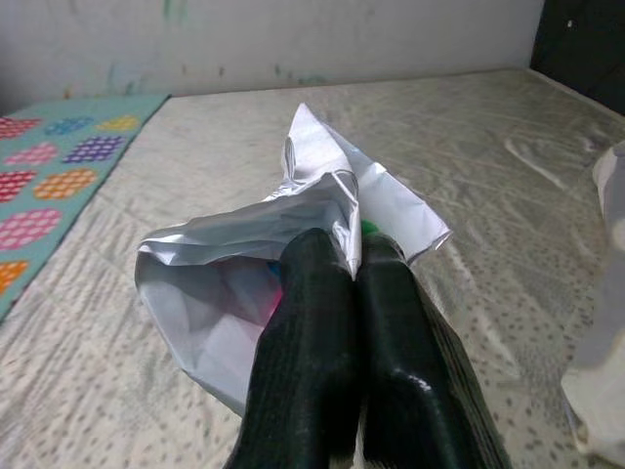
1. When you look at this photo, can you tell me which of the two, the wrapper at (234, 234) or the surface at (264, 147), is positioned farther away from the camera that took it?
The surface at (264, 147)
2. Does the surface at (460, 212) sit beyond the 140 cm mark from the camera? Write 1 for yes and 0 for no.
0
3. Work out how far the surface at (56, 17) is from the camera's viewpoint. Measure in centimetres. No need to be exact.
113 cm
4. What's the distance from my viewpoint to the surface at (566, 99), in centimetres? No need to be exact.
103 cm
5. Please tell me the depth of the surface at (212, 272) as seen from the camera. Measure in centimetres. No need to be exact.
11 cm
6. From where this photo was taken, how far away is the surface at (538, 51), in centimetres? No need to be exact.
119 cm
